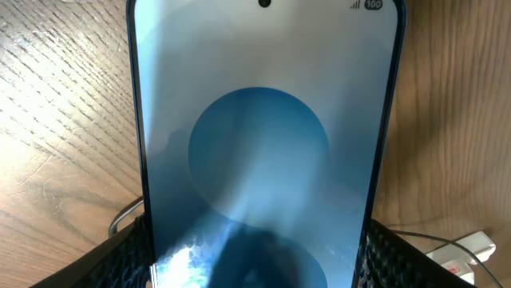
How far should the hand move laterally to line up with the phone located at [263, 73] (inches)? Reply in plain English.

About 0.1 in to the right.

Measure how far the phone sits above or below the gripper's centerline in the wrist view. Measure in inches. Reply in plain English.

The phone is 2.3 in up.

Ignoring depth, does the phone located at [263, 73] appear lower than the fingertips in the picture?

No.

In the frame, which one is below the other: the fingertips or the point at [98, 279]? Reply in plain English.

The point at [98, 279] appears below the fingertips in the frame.

